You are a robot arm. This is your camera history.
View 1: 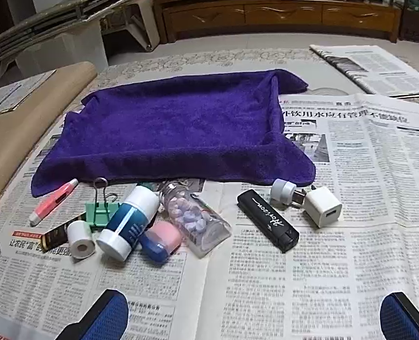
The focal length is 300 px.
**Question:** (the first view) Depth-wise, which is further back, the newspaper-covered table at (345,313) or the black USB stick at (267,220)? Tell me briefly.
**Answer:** The black USB stick, by depth.

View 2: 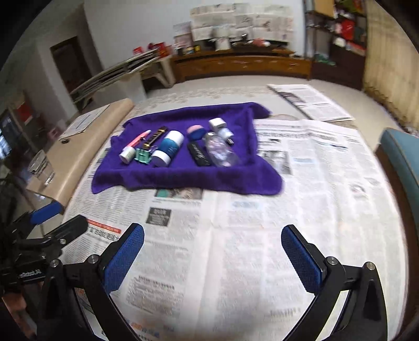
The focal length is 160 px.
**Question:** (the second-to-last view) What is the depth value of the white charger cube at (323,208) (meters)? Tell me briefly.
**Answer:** The camera is 0.261 meters from the white charger cube at (323,208).

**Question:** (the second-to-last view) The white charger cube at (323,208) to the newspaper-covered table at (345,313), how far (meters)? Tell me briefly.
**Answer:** approx 0.100 meters

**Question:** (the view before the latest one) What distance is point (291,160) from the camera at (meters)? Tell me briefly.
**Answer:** Roughly 0.326 meters.

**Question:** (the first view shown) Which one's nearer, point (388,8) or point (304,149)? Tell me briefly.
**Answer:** point (304,149)

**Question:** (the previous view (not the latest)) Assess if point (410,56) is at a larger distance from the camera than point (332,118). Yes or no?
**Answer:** yes

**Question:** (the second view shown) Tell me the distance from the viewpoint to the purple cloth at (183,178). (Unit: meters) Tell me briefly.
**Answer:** That's 0.254 meters.

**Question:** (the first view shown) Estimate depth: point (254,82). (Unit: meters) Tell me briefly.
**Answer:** Point (254,82) sits about 0.470 meters away.

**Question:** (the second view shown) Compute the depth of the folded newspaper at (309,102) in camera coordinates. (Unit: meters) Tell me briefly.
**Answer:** Looks like 0.398 meters.

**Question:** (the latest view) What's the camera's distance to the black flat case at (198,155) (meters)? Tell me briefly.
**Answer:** The camera is 0.292 meters from the black flat case at (198,155).

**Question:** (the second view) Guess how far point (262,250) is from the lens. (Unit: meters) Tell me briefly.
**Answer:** It's about 0.190 meters away.

